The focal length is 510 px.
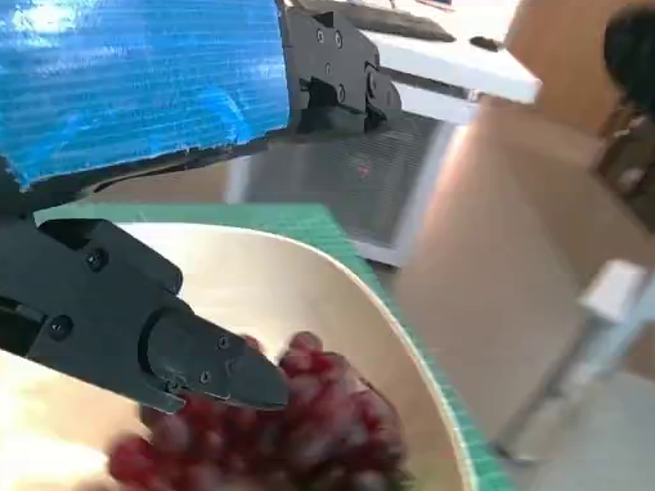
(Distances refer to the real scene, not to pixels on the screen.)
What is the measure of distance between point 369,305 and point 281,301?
5.8 centimetres

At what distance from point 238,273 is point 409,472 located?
14.9 cm

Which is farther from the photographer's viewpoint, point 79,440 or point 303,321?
point 303,321

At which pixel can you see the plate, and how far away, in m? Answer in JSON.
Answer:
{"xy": [272, 271], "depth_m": 0.314}

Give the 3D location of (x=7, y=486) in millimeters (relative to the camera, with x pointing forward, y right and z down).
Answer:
(203, -134, 101)

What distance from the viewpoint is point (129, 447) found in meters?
0.200

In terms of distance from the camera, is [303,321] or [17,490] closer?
[17,490]

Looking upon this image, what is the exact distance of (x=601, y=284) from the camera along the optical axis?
0.766 m

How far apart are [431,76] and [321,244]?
33.90 inches

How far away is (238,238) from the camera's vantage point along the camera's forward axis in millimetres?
305

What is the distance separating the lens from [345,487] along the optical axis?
21.7 centimetres

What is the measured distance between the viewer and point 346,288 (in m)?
0.304

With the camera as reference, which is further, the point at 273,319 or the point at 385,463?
the point at 273,319

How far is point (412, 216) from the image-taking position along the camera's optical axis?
1719 millimetres

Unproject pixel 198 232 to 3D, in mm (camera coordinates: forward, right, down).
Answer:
(297, -77, -8)

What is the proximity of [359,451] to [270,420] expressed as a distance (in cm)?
4.2

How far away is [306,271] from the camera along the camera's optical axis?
31.2 centimetres

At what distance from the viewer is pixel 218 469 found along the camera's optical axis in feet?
0.684

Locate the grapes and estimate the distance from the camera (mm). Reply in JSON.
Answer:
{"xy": [310, 432], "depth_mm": 215}
